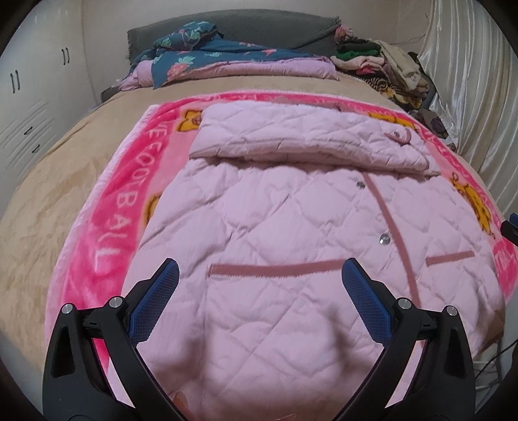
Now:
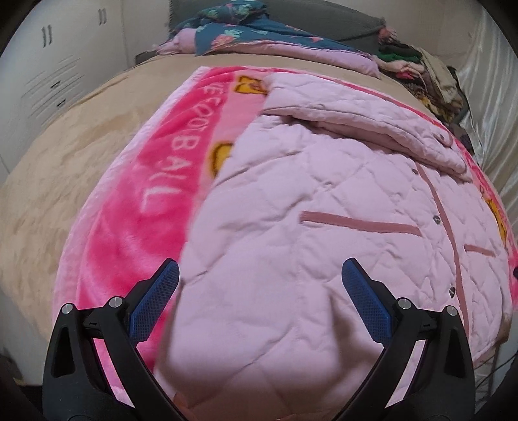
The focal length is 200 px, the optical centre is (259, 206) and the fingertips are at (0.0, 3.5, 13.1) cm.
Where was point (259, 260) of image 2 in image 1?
[168, 315]
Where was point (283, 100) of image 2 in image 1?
[206, 141]
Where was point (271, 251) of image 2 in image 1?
[177, 307]
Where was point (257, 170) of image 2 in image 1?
[172, 227]
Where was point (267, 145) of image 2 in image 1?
[186, 197]
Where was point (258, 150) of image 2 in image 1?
[176, 205]
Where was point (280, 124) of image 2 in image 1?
[206, 167]
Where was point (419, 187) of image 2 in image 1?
[362, 205]
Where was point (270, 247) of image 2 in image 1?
[176, 303]
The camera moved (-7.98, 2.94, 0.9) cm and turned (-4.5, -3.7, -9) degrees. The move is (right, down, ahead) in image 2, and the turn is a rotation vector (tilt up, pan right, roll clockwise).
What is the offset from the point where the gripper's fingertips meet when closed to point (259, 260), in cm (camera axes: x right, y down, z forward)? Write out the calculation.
Match in image 1: (168, 315)
Lens distortion: too large to triangulate
Depth ≈ 13.6 cm
Right of the camera = (x − centre x) × depth / focal length = (259 − 259) × 13.6 / 200 = 0.0 cm
Down from the camera = (y − centre y) × depth / focal length = (260 − 206) × 13.6 / 200 = 3.7 cm
From the fingertips = (right, down, depth) − fingertips = (0.0, 3.7, 13.6) − (0.0, 3.5, 13.1) = (0.0, 0.2, 0.5) cm
Would the fingertips close on that exact spot? yes
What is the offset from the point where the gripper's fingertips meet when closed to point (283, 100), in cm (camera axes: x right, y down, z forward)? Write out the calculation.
Match in image 1: (206, 141)
Lens distortion: too large to triangulate
Depth ≈ 27.3 cm
Right of the camera ≈ 3.7 cm
Down from the camera ≈ -16.1 cm
From the fingertips = (right, down, depth) − fingertips = (3.7, -16.1, 27.3) − (0.0, 3.5, 13.1) = (3.7, -19.6, 14.2) cm
Would the fingertips close on that exact spot? no
